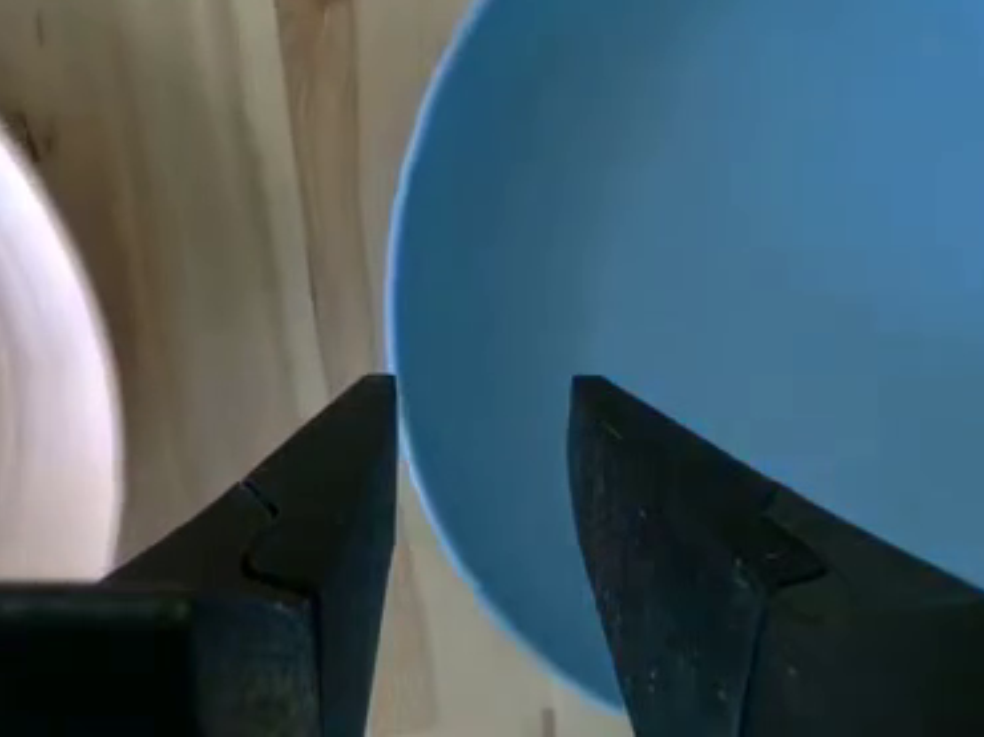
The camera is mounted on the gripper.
Would the jaws have to travel up or down in the wrist-cam image to be aimed directly at the blue plate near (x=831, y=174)? Answer in a sentence.
Seen from the hand camera, aiming at the blue plate calls for a shift up.

Ignoring left-right and up-down, how far ahead of the fingers along the gripper's pointing direction is the blue plate? [millimetres] Answer in a sentence.
The blue plate lies ahead of the gripper tips, along the gripper axis, by 83 millimetres.

Operator check: the blue plate left or right of TCP? Answer in a sentence.
To bring the tool in line with the blue plate, nudge it right.

